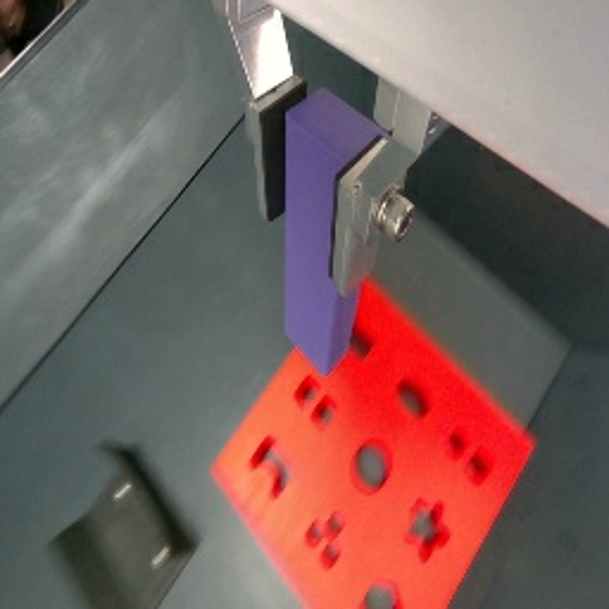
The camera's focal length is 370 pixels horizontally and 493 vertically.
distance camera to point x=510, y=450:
36 centimeters
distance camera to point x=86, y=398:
48 centimeters
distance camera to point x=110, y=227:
51 centimeters
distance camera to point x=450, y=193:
44 centimeters
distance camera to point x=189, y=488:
44 centimeters
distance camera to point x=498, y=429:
37 centimeters
